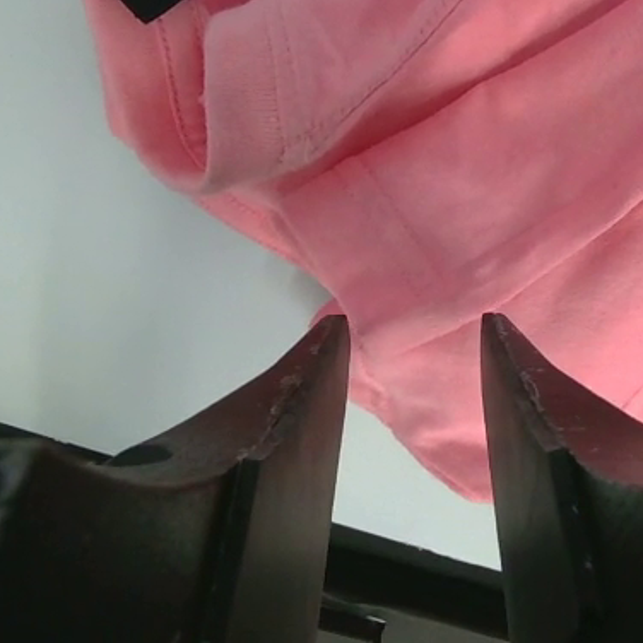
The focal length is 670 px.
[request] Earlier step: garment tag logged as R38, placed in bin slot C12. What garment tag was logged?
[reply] The garment tag was logged as R38.
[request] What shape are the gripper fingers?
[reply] They are wedge-shaped, narrowing to a point at the tips.
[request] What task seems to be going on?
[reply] The gripper seems to be handling cloth, perhaps to pick it up or fold it.
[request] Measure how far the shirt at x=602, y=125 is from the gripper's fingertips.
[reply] 6.1 cm
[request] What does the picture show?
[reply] Two dark gripper fingers are positioned over a rumpled pink piece of fabric lying on a white surface.
